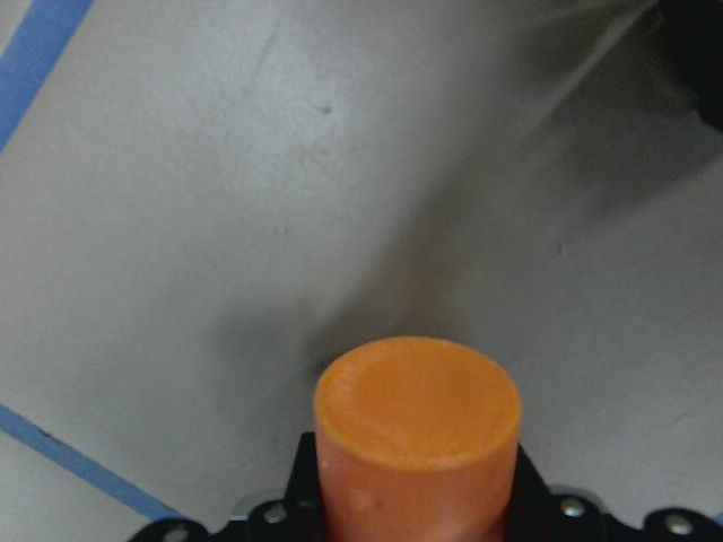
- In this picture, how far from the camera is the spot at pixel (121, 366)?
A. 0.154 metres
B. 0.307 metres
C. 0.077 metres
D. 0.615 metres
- A. 0.154 metres
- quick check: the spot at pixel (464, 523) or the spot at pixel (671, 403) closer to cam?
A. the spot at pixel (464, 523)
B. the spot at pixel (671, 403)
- A. the spot at pixel (464, 523)
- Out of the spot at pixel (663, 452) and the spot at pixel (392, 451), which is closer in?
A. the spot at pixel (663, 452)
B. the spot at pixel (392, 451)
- B. the spot at pixel (392, 451)
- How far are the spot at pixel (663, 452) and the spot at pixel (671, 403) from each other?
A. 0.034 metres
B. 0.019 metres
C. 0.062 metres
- B. 0.019 metres
